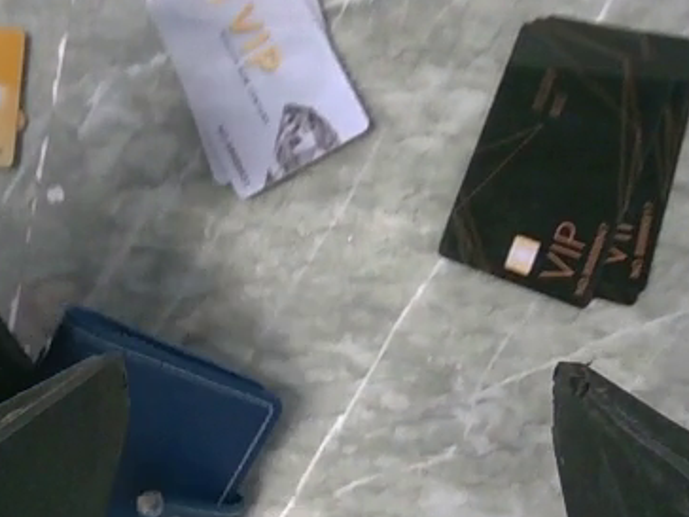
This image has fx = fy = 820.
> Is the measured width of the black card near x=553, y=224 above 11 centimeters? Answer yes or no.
no
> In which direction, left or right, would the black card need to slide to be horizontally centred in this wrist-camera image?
left
